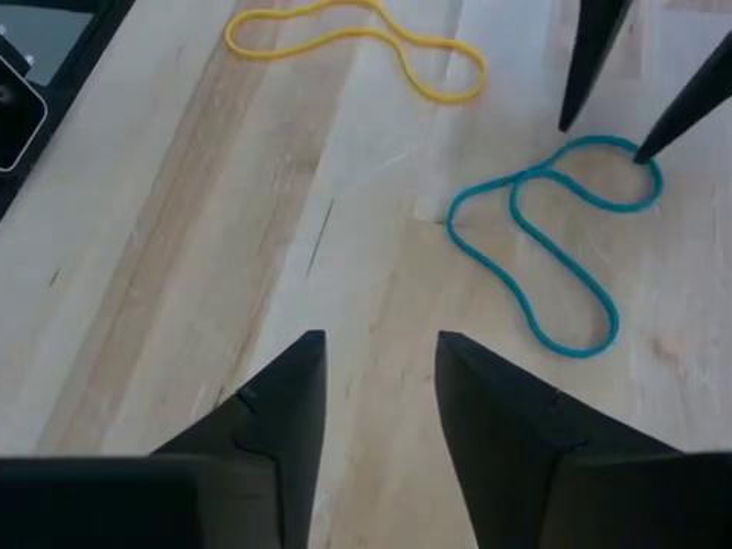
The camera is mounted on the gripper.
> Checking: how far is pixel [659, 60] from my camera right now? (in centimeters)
23.5 cm
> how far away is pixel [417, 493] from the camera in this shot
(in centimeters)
16.7 cm
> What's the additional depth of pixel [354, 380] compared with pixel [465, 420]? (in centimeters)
9.4 cm
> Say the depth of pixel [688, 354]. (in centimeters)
18.0 cm
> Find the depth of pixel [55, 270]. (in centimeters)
21.1 cm
